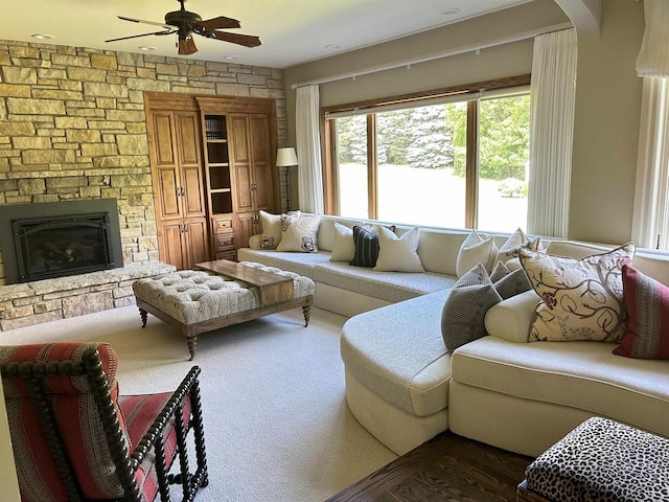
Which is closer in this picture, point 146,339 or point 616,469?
point 616,469

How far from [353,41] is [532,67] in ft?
6.46

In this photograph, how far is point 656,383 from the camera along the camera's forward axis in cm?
185

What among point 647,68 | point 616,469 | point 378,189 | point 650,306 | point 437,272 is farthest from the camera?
point 378,189

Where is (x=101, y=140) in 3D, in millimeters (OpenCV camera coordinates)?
(-2535, -1202, 5105)

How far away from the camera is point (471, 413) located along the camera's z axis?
2.26 meters

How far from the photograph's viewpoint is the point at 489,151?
4457 mm

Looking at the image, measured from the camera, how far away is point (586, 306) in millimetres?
2242

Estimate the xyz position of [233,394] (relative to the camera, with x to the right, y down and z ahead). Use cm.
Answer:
(-66, 94, 308)

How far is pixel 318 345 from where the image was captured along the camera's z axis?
386 cm

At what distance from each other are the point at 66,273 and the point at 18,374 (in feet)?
14.0

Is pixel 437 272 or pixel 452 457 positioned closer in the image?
pixel 452 457

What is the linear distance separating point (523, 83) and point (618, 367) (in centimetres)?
287

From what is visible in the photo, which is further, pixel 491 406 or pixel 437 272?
pixel 437 272

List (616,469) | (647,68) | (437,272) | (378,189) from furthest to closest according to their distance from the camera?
(378,189), (437,272), (647,68), (616,469)

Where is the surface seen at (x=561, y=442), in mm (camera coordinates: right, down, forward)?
(800, 675, 1649)

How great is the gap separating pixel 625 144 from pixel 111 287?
479 cm

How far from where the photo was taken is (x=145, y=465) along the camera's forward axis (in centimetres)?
159

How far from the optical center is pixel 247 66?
6195 millimetres

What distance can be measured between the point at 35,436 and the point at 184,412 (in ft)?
2.37

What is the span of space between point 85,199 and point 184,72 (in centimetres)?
191

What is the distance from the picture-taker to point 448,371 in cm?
234

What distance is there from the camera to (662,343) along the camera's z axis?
203 centimetres
